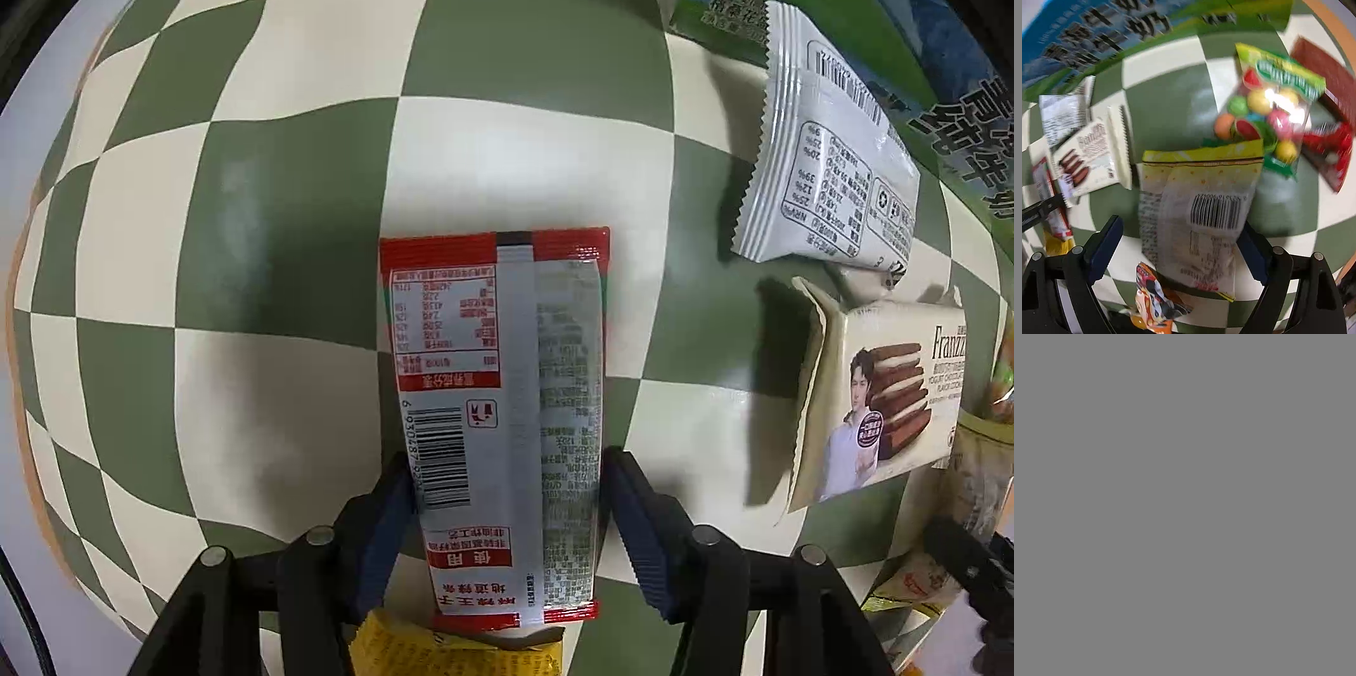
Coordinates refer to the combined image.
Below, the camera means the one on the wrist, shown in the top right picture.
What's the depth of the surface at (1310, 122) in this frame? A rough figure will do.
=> 10 centimetres
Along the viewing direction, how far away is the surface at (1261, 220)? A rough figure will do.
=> 11 centimetres
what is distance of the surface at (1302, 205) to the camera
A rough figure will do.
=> 10 centimetres
